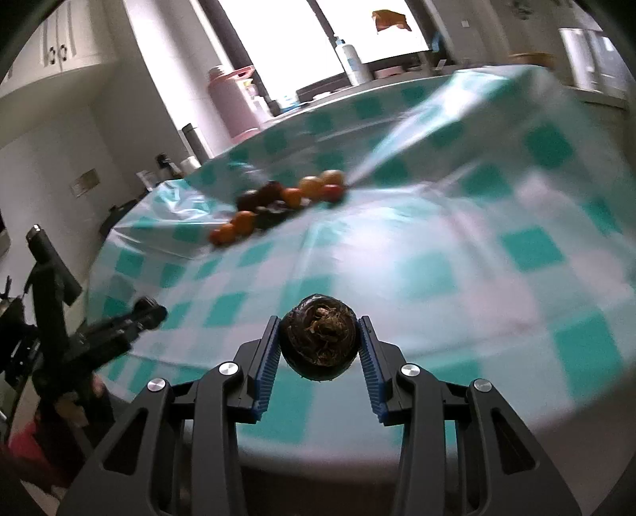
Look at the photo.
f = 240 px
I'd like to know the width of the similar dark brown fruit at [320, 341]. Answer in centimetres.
Around 3.7 centimetres across.
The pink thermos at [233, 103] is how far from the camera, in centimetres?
66.3 centimetres, roughly.
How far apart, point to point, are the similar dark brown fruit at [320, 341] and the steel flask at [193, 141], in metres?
It comes to 0.928 metres.
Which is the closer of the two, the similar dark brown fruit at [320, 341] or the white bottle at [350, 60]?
The similar dark brown fruit.
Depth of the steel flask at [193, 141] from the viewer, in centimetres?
Depth: 73.7 centimetres.
